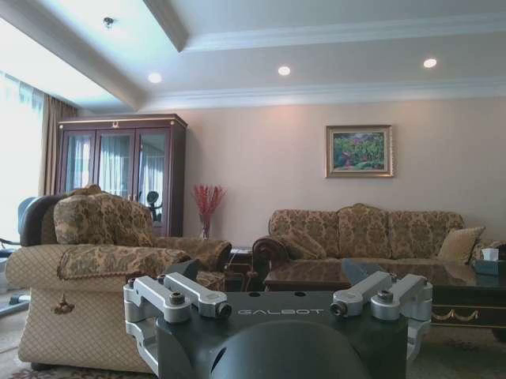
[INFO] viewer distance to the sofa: 3.31 m
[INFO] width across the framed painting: 0.77 m
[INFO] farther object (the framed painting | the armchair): the framed painting
